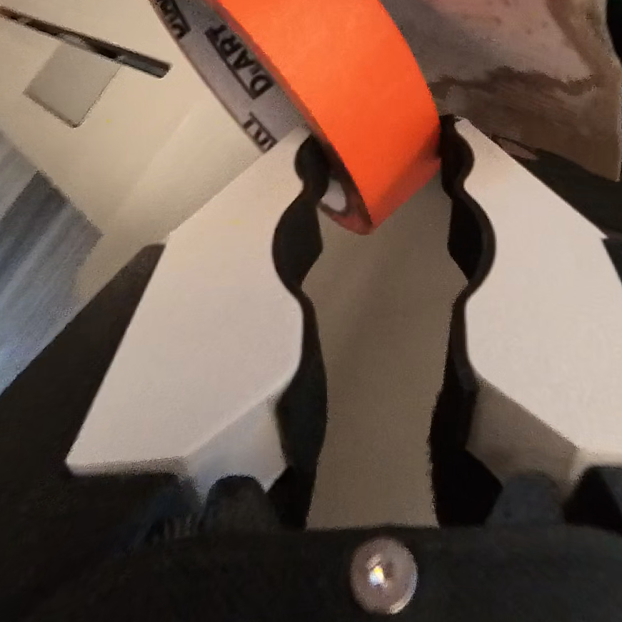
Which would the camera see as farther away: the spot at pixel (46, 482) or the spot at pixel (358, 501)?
the spot at pixel (358, 501)
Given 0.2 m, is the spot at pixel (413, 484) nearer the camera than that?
no
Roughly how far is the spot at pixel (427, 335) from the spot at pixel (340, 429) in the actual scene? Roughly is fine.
around 0.06 m
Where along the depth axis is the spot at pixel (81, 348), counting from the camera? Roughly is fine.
around 0.08 m
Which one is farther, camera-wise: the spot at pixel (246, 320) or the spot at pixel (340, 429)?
the spot at pixel (340, 429)
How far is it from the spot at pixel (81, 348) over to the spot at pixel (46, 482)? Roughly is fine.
around 0.02 m
